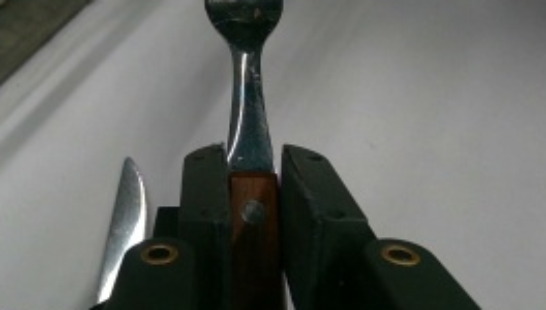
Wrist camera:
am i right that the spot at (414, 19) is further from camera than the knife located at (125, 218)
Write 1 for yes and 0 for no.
1

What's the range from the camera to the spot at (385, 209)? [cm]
17.6

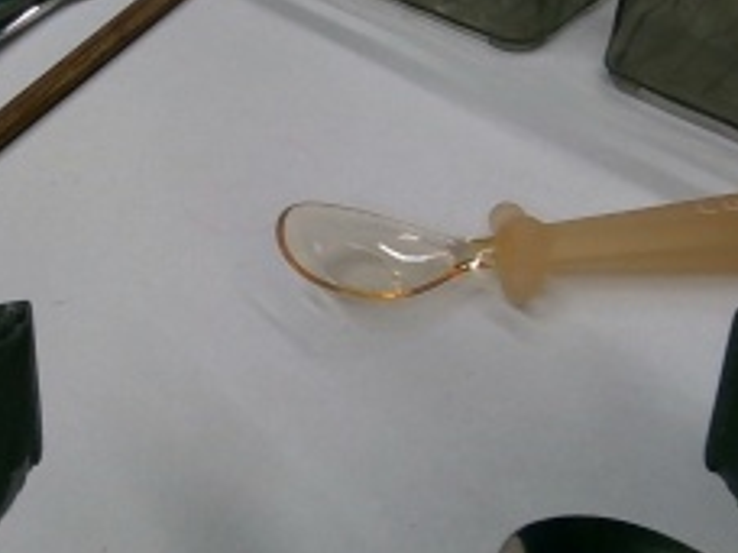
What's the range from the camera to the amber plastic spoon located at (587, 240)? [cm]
16.2

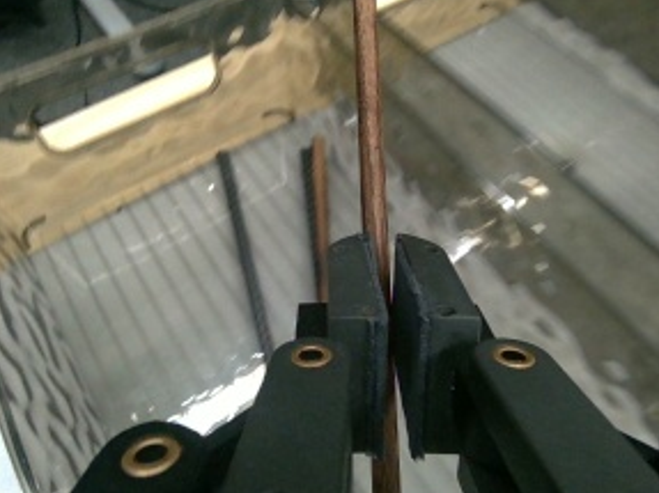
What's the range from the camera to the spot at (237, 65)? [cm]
23.8

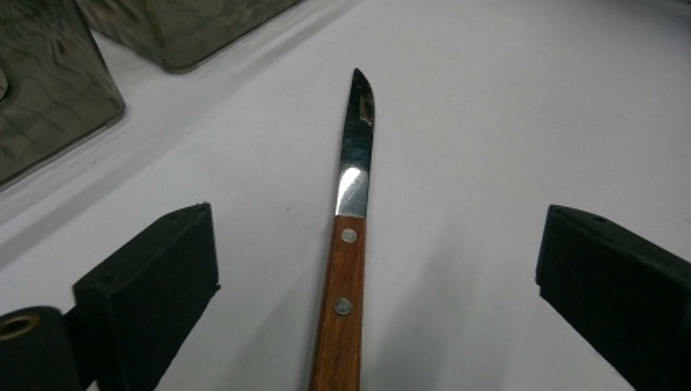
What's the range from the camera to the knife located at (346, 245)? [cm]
13.3

